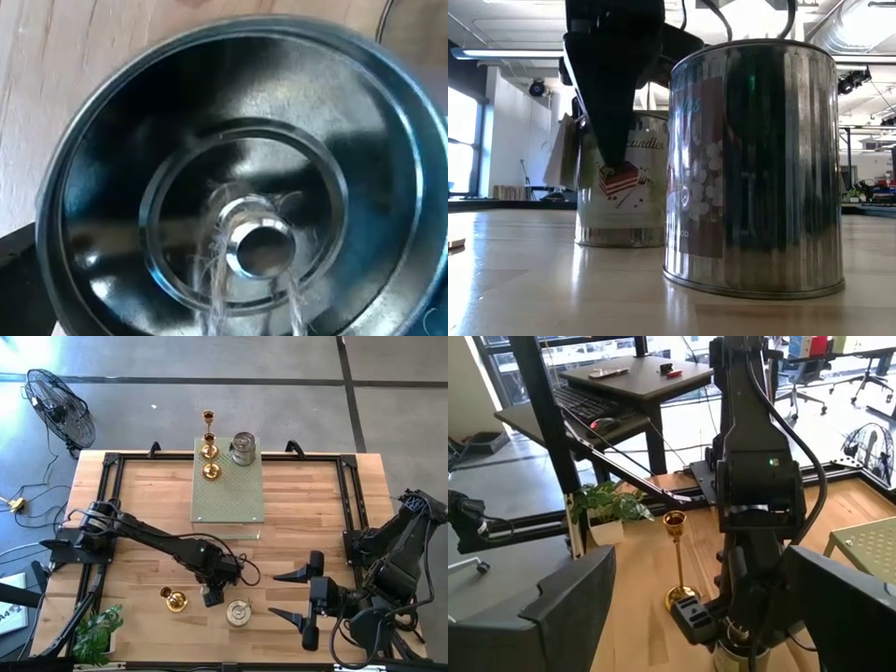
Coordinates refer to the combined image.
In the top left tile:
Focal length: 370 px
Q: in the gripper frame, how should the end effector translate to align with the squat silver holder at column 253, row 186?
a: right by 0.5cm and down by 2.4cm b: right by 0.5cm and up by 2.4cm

b

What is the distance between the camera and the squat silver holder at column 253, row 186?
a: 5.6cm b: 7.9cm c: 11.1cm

b

